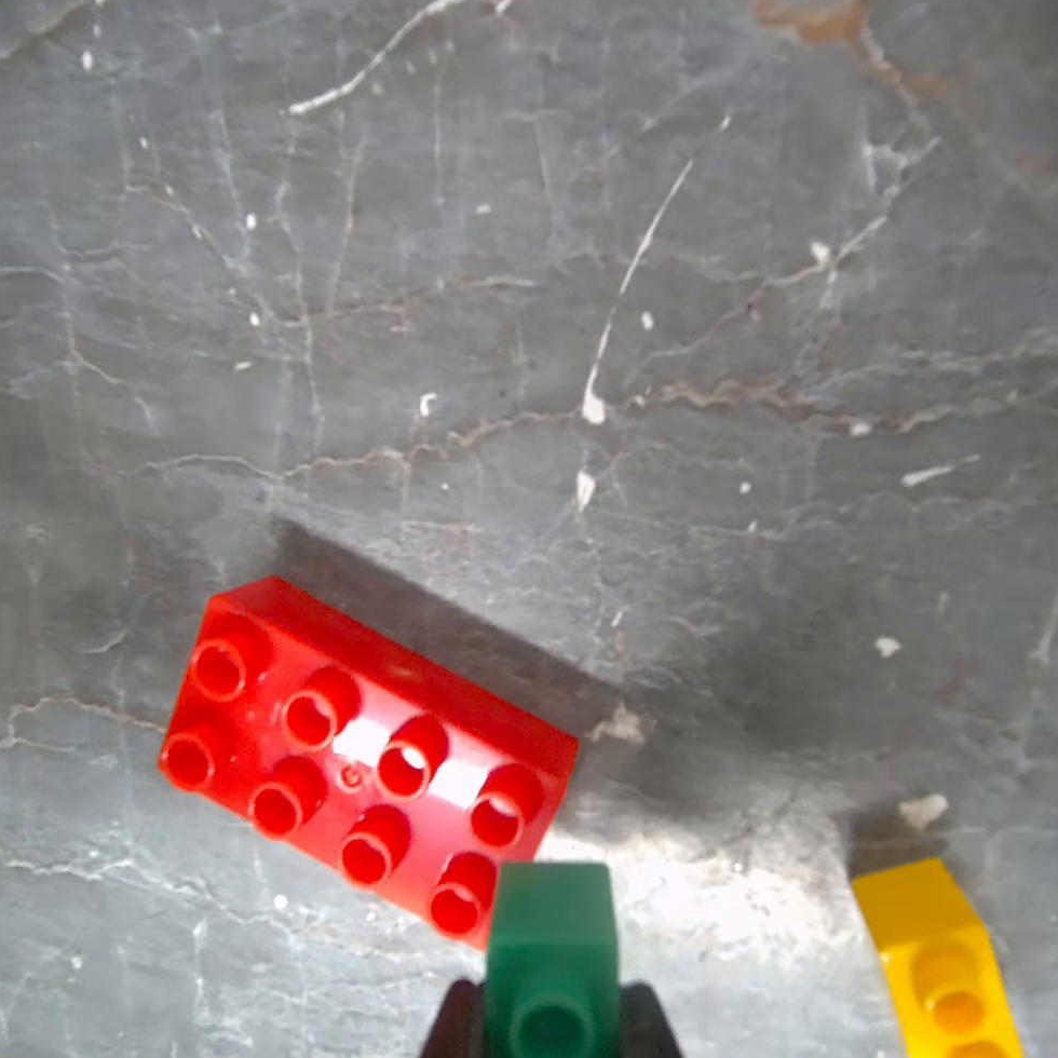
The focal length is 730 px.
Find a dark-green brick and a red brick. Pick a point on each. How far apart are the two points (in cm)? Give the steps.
Dark-green brick: at (550, 920), depth: about 8.8 cm
Red brick: at (366, 753), depth: about 11.8 cm
Difference across the image: about 3.3 cm
Depth difference = 11.8 - 8.8 = 3.0 cm
Total distance = sqrt(difference across the image^2 + depth difference^2) = sqrt(3.3^2 + 3.0^2) = 4.5 cm
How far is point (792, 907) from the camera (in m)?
0.130
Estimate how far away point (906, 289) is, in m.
0.109
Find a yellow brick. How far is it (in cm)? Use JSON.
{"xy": [949, 995], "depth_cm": 10.8}
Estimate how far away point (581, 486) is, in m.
0.122
